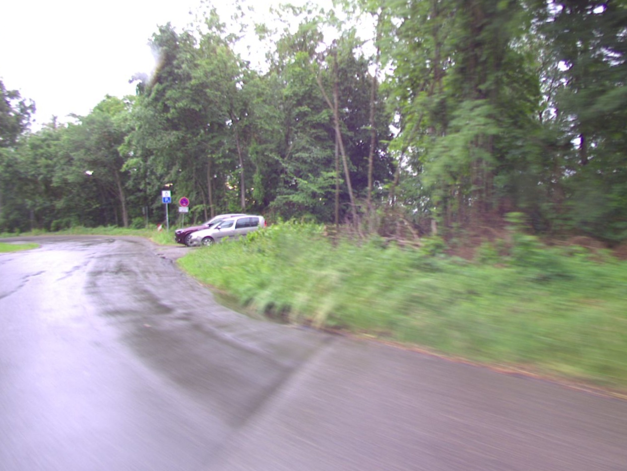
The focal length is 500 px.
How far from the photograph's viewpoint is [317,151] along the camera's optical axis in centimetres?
3823

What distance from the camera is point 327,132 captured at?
42.8 m

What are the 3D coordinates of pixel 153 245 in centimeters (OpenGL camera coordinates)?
(-1111, -63, -3589)

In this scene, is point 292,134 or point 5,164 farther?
point 5,164

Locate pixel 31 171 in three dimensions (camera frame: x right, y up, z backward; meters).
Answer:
(-37.46, 8.34, -69.04)

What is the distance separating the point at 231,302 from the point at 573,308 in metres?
7.46

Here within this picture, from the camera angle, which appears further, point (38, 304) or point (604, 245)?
point (38, 304)

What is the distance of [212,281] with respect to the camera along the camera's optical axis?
12688 mm

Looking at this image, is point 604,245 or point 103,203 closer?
point 604,245

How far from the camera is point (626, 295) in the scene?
6.03 metres

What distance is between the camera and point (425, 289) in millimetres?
7516

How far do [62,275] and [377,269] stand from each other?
1223 cm

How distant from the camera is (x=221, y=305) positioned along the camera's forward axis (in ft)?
38.7

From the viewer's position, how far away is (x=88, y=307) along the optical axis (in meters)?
10.2

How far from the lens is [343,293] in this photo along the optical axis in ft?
27.4

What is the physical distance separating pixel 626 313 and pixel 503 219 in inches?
294

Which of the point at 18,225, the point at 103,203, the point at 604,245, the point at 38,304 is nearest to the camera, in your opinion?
the point at 604,245

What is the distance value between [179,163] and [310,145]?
12964 millimetres

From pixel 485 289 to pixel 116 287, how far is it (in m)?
9.74

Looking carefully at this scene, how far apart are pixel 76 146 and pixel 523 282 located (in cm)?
5748

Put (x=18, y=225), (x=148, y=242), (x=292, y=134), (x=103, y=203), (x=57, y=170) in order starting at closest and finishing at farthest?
1. (x=148, y=242)
2. (x=292, y=134)
3. (x=57, y=170)
4. (x=103, y=203)
5. (x=18, y=225)

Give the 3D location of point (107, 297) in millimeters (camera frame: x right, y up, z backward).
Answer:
(-4602, -1347, -11577)

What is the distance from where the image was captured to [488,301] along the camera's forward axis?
7386 mm
